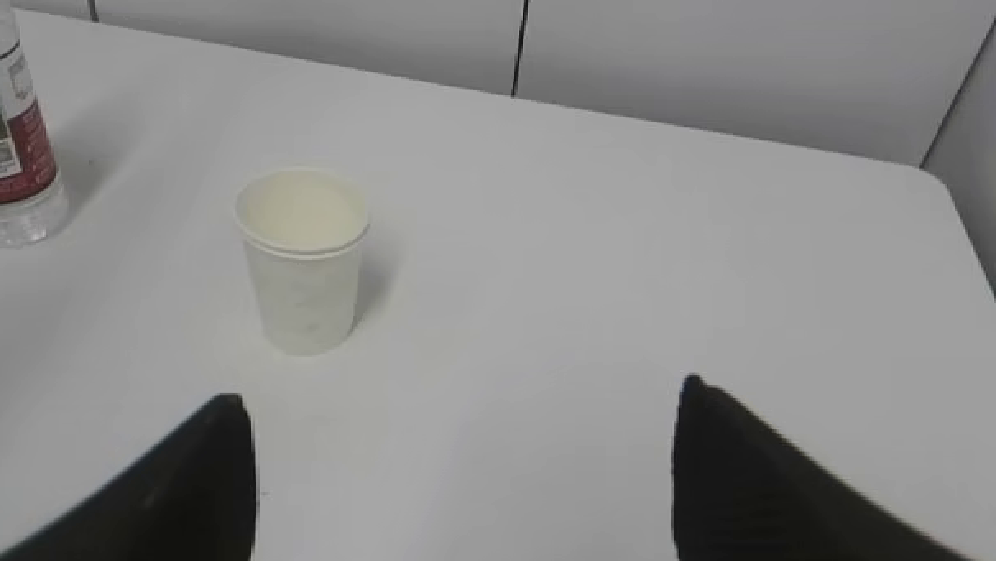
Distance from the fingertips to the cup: 0.31 metres.
